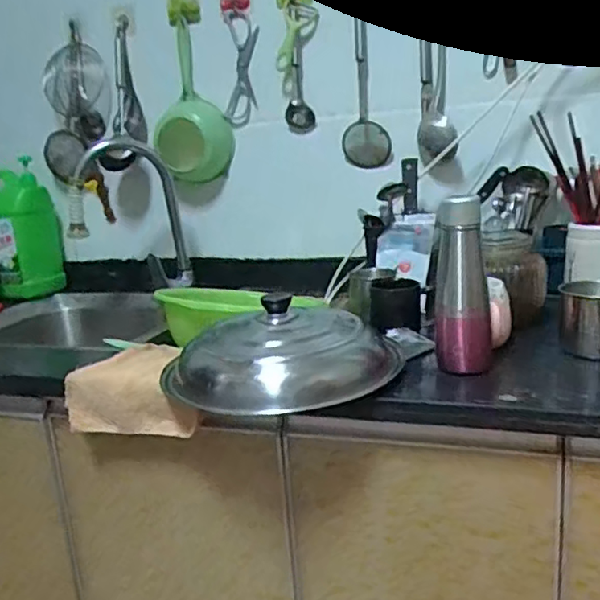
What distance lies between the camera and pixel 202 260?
4.372 ft

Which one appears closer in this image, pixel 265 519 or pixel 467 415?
pixel 467 415

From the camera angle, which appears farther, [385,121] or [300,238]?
[300,238]

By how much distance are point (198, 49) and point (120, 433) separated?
85.4 cm

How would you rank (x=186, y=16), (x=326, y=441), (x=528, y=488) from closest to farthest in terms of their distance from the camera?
(x=528, y=488), (x=326, y=441), (x=186, y=16)

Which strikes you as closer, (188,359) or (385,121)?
(188,359)

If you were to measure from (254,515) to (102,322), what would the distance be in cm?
75.1

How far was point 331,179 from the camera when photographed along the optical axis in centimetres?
139.4

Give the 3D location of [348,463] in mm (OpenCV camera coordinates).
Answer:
(64, 214, 806)

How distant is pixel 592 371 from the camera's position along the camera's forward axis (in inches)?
31.41

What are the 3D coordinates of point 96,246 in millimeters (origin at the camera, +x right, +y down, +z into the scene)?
(-508, -133, 1533)

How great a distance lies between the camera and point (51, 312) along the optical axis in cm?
140.1

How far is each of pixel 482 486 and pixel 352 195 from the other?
0.821 metres

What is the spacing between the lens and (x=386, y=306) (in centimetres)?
95.5

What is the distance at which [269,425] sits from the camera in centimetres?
80.3

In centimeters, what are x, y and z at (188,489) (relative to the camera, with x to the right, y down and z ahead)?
(-17.1, 29.0, 94.2)

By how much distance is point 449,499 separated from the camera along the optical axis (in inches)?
28.94

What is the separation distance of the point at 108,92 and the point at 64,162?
0.249 m

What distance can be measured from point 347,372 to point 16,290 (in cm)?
99.4

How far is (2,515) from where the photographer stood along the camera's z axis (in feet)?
3.811

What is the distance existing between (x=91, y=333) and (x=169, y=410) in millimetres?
704

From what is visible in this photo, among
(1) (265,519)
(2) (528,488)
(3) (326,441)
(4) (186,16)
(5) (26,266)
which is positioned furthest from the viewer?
(5) (26,266)

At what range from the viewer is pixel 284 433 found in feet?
2.636
